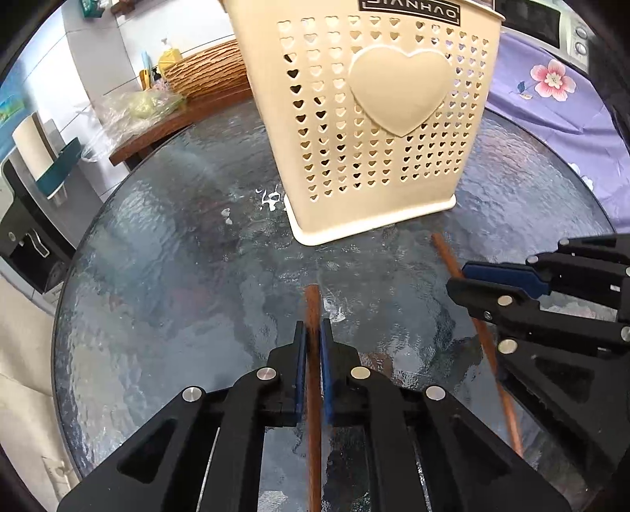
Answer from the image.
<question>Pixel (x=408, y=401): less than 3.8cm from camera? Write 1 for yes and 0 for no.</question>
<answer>0</answer>
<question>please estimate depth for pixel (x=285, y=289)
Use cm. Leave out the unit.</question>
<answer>15</answer>
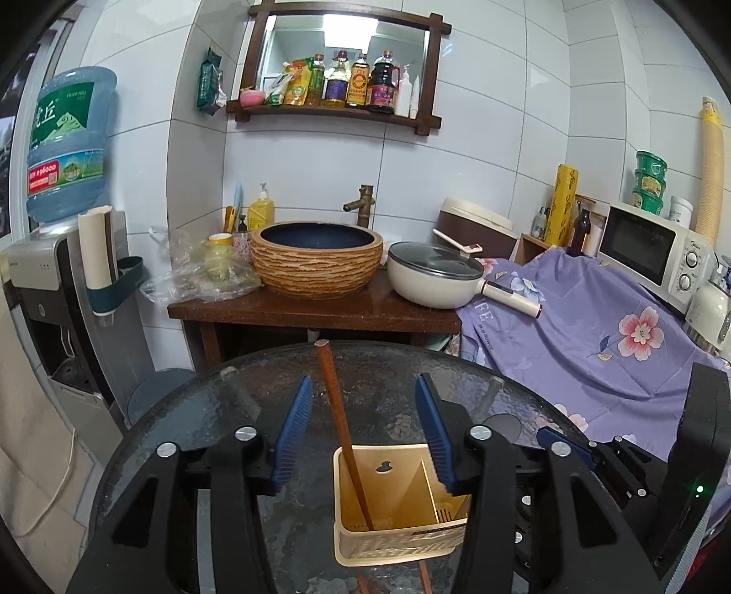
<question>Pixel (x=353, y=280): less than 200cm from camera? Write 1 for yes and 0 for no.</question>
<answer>1</answer>
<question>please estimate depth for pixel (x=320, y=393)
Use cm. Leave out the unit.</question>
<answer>44</answer>
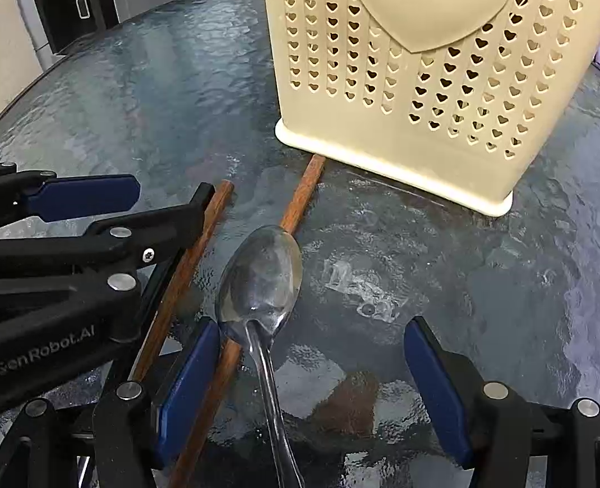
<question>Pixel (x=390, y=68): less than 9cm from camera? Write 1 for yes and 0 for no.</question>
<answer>0</answer>
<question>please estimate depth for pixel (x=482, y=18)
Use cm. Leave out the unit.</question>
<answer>8</answer>
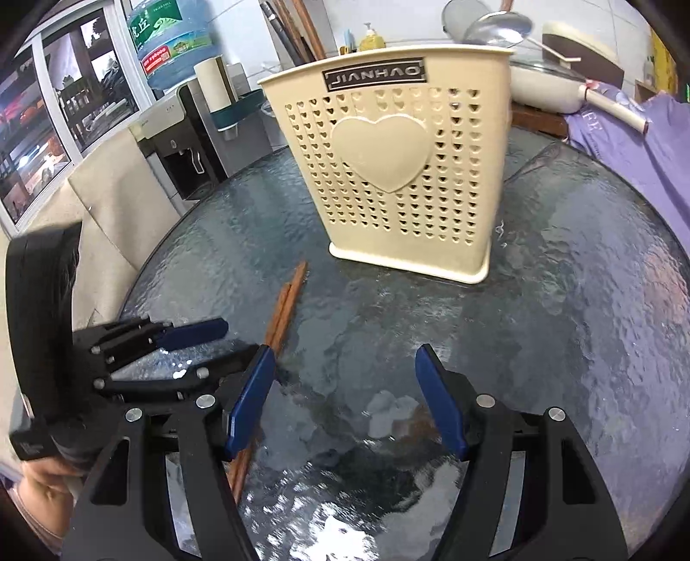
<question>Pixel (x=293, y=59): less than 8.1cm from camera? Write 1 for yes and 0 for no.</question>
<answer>0</answer>
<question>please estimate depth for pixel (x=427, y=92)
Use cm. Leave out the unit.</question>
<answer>9</answer>
